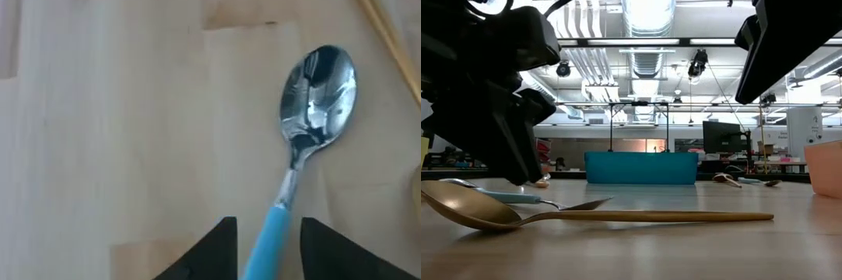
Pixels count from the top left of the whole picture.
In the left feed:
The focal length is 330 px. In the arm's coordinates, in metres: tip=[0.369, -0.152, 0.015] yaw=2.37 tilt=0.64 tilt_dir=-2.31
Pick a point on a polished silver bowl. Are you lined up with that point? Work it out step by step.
Polished silver bowl: at (304, 139)
Going straight down, the gripper lands at: (268, 235)
Gap right in the image ≈ 0.015 m
Gap up in the image ≈ 0.037 m
Image right, in the arm's axes = (cos(yaw), sin(yaw)) = (cos(2.37), sin(2.37)) = (-0.717, 0.697)
Image up, in the arm's axes = (-sin(yaw), cos(yaw)) = (-0.697, -0.717)
Move = gap right × image right + gap up × image up = 0.015 × (-0.717, 0.697) + 0.037 × (-0.697, -0.717) = (-0.037, -0.016) m
New position = tip + move = (0.369, -0.152) + (-0.037, -0.016) = (0.332, -0.168) m
Distance to move = √((-0.037)² + (-0.016)²) = 0.040 m
Lined up (within 0.02 m)? 0.040 ≥ 0.02, so no
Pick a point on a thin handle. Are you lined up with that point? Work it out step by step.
Thin handle: at (404, 65)
Going straight down, the gripper lands at: (268, 235)
Gap right in the image ≈ 0.060 m
Gap up in the image ≈ 0.071 m
Image right, in the arm's axes = (cos(yaw), sin(yaw)) = (cos(2.37), sin(2.37)) = (-0.717, 0.697)
Image up, in the arm's axes = (-sin(yaw), cos(yaw)) = (-0.697, -0.717)
Move = gap right × image right + gap up × image up = 0.060 × (-0.717, 0.697) + 0.071 × (-0.697, -0.717) = (-0.093, -0.009) m
New position = tip + move = (0.369, -0.152) + (-0.093, -0.009) = (0.276, -0.161) m
Distance to move = √((-0.093)² + (-0.009)²) = 0.093 m
Lined up (within 0.02 m)? 0.093 ≥ 0.02, so no
